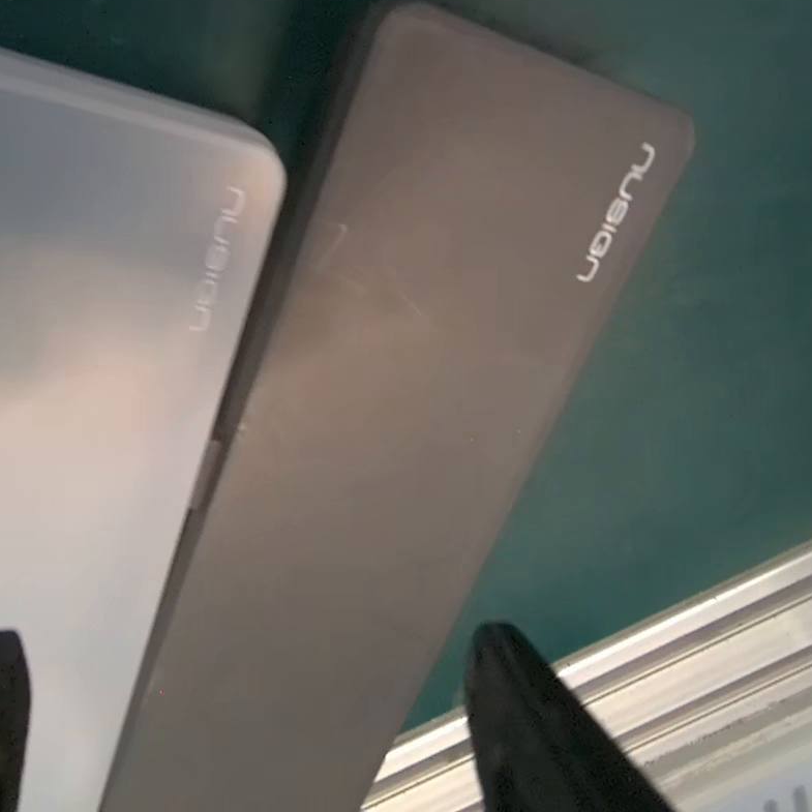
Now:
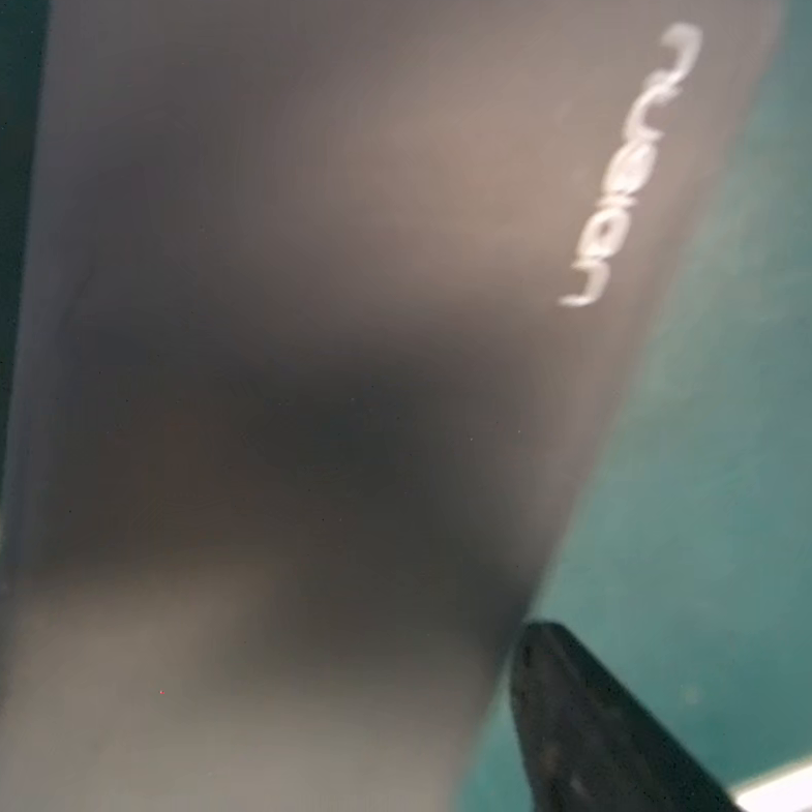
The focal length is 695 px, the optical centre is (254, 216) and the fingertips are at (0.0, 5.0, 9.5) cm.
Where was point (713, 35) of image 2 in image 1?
[661, 151]
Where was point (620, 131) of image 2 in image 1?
[614, 193]
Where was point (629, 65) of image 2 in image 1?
[621, 161]
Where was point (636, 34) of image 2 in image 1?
[625, 146]
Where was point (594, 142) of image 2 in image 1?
[601, 196]
